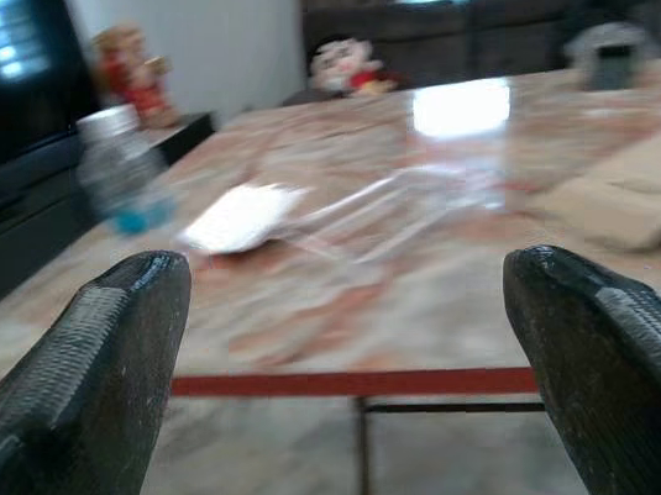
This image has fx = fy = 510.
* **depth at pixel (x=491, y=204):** 17 in
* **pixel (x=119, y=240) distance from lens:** 20 in
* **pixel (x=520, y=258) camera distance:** 4 in
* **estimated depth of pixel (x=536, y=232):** 15 in
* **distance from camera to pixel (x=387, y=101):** 36 in
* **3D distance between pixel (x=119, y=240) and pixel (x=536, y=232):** 15 in
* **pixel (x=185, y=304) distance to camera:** 4 in
